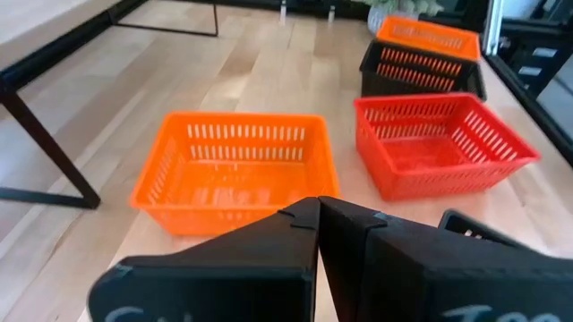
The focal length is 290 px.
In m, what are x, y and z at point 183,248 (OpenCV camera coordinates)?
(-0.086, 0.069, 0.237)

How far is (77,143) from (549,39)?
0.872 metres

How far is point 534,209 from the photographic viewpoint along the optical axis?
298mm

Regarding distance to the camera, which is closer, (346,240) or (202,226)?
(346,240)

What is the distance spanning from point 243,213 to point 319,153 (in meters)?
0.097

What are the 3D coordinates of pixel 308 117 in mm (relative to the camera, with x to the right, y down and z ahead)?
(19, -45, 284)

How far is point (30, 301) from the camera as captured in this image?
0.199m

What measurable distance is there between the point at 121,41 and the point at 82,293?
1.374ft

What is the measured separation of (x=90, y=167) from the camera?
0.287 meters

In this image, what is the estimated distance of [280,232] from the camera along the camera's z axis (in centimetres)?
6.3

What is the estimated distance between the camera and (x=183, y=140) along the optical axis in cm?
28.7

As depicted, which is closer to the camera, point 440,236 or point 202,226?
point 440,236

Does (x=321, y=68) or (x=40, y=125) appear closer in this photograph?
(x=40, y=125)

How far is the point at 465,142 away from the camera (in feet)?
1.111

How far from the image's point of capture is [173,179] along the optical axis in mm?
266

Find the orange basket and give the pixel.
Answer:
(235, 170)

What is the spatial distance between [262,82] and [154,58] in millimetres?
177

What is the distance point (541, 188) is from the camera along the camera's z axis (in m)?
0.320
